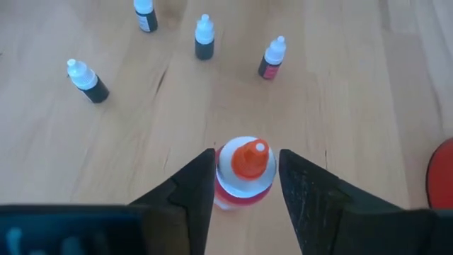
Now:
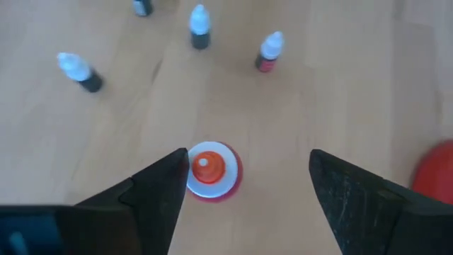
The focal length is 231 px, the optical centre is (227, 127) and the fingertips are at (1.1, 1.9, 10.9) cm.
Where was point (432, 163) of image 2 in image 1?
[440, 160]
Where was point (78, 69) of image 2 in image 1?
[85, 76]
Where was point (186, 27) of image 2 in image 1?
[190, 39]
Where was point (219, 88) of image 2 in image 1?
[224, 96]
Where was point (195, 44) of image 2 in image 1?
[199, 55]
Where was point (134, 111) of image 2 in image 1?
[139, 120]
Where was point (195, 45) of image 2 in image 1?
[199, 56]
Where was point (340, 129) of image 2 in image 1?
[346, 130]
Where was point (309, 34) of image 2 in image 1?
[308, 42]
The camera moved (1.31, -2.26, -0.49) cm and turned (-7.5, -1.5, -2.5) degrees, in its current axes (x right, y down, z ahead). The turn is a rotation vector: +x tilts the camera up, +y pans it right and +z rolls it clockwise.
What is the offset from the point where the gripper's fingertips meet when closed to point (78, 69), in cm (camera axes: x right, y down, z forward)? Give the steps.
Same point in image 1: (85, 76)
Lens distortion: small
Without the rotation = (85, 76) rotated by (7.5, 1.5, 2.5) degrees = (91, 38)
Parallax in y = 38 − 69 = -31 px
Pixels from centre = 38 − 127 = -89 px
Depth = (focal length × move down − pixels from centre × move ahead) ÷ parallax = (231 × (-2.26) − (-89) × (-0.49)) ÷ (-31) = (-522.06 − 43.61) ÷ (-31) = -565.67 ÷ (-31) = 18.2 cm
Right of the camera = (x − centre x) × depth ÷ focal length = (78 − 227) × 18.2 ÷ 231 = -11.7 cm
Down from the camera = (y − centre y) × depth ÷ focal length = (69 − 127) × 18.2 ÷ 231 = -4.6 cm
Offset = (right, down, depth) − fingertips = (-11.7, -4.6, 18.2) − (1.1, 1.9, 10.9) = (-12.8, -6.5, 7.3) cm
Is that point where the fingertips would close? no
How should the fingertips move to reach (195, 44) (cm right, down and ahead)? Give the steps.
Same point in image 1: (199, 55)
Lens distortion: small
Without the rotation = (199, 55) rotated by (7.5, 1.5, 2.5) degrees = (208, 19)
Parallax in y = 19 − 44 = -25 px
Pixels from centre = 19 − 127 = -108 px
Depth = (focal length × move down − pixels from centre × move ahead) ÷ parallax = (231 × (-2.26) − (-108) × (-0.49)) ÷ (-25) = (-522.06 − 52.92) ÷ (-25) = -574.98 ÷ (-25) = 23.0 cm
Right of the camera = (x − centre x) × depth ÷ focal length = (195 − 227) × 23.0 ÷ 231 = -3.2 cm
Down from the camera = (y − centre y) × depth ÷ focal length = (44 − 127) × 23.0 ÷ 231 = -8.3 cm
Offset = (right, down, depth) − fingertips = (-3.2, -8.3, 23.0) − (1.1, 1.9, 10.9) = (-4.3, -10.2, 12.1) cm
Is that point where the fingertips would close? no
